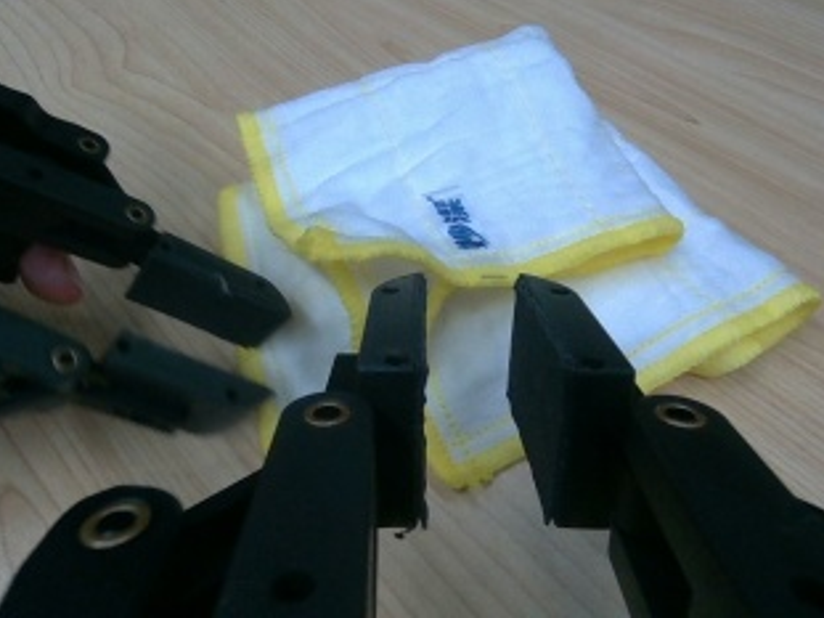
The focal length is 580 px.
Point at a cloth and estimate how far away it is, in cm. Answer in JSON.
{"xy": [446, 165], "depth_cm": 18.5}
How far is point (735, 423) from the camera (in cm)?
16.8
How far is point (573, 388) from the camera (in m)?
0.07
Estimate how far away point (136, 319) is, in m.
0.19
